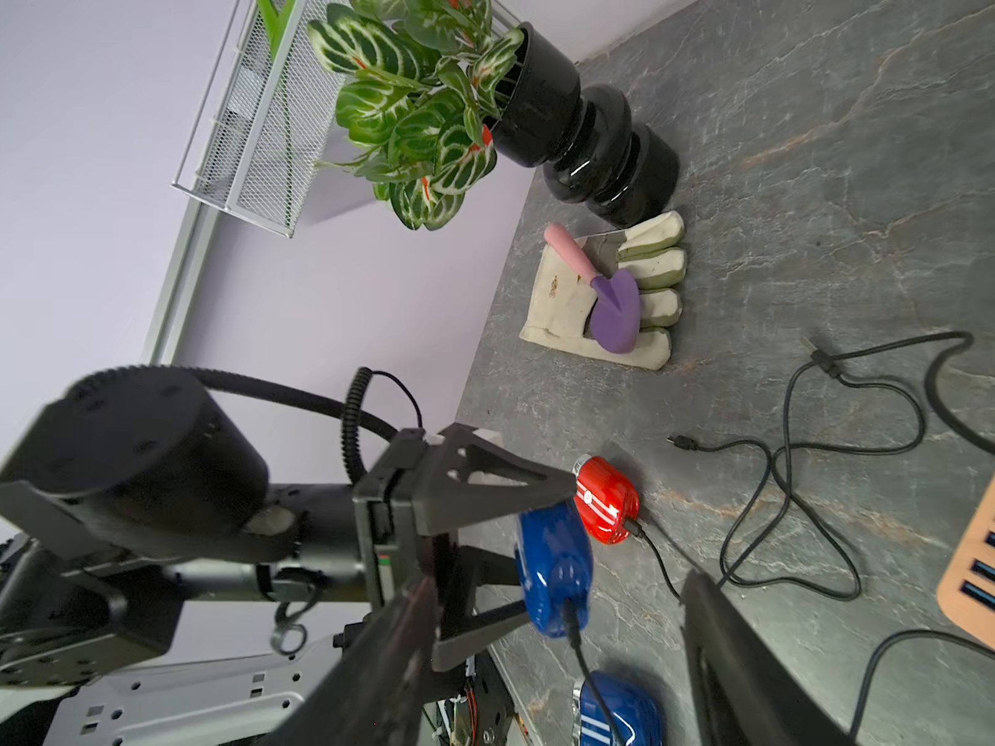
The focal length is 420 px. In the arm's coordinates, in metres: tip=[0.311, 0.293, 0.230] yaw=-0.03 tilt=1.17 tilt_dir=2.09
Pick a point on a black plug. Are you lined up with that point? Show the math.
Black plug: at (822, 359)
Spot straight below the gripper: (882, 587)
Error right in the image: about 0.005 m, after correcting for the viewing angle (in raw pixels, the point is left of the landing spot)
Error up in the image: about 0.117 m
Image right, in the arm's axes = (cos(yaw), sin(yaw)) = (cos(-0.03), sin(-0.03)) = (1.000, -0.030)
Image up, in the arm's axes = (-sin(yaw), cos(yaw)) = (0.030, 1.000)
Move = error right * image right + error up * image up = 0.005 * (1.000, -0.030) + 0.117 * (0.030, 1.000) = (0.009, 0.117) m
Target = tip + move = (0.311, 0.293) + (0.009, 0.117) = (0.320, 0.410) m
Length of the move = sqrt(0.009^2 + 0.117^2) = 0.117 m
Lined up (within 0.02 m)? 0.117 >= 0.02, so no
